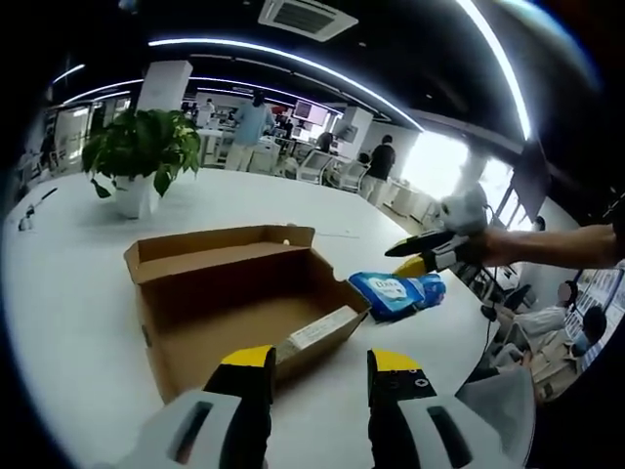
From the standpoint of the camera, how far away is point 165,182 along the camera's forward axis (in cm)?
32.9

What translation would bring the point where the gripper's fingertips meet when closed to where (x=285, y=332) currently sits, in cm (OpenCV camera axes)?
(-5.3, 7.4, 17.8)

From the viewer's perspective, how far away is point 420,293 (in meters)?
0.473

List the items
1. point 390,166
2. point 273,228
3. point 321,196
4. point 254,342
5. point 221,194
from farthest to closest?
point 390,166, point 321,196, point 221,194, point 273,228, point 254,342

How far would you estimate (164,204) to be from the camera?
464 mm

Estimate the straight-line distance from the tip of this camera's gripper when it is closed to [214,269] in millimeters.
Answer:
187

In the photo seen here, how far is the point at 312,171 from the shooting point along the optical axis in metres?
2.483

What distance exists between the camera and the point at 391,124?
4526mm

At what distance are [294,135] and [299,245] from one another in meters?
3.139

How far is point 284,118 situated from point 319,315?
574.7cm

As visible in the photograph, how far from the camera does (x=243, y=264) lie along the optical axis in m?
0.279

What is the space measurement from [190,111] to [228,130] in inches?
110.14

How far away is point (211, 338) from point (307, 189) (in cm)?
89.9

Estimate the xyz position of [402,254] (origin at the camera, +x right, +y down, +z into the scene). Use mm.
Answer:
(148, 3, 355)

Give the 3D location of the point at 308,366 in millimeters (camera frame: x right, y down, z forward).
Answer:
(-19, 166, 268)

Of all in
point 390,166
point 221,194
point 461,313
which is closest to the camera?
point 461,313

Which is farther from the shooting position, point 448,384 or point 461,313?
point 461,313

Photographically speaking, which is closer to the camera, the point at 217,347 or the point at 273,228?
the point at 217,347

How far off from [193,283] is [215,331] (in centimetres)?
7.9

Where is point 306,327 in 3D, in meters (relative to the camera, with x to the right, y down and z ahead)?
(-0.019, 0.095, 0.251)

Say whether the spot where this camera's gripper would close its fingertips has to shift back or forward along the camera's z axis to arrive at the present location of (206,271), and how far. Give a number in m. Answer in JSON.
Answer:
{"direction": "forward", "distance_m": 0.114}

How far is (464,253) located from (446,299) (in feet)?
1.310

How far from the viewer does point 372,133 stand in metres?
4.994

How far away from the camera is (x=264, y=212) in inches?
24.86

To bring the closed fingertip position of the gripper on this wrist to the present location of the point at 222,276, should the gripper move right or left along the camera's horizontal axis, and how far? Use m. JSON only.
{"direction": "left", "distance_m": 0.134}

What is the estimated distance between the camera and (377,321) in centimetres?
39.8

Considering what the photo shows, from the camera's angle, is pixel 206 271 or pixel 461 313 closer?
pixel 206 271
